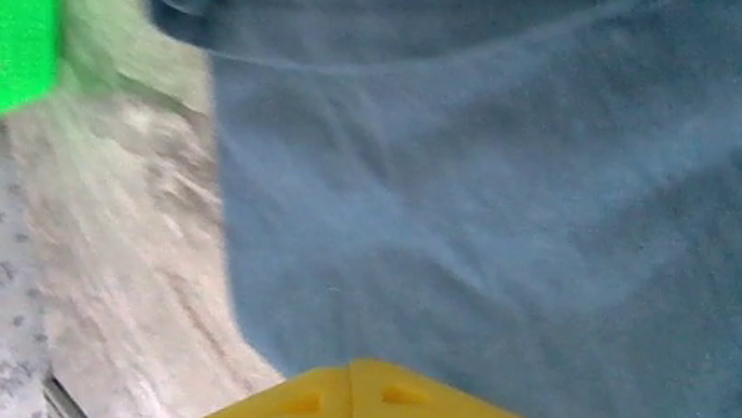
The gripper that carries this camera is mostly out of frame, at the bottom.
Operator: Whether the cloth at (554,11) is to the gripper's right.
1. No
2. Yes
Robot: 2.
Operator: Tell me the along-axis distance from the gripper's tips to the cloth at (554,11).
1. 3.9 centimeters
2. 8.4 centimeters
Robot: 2.
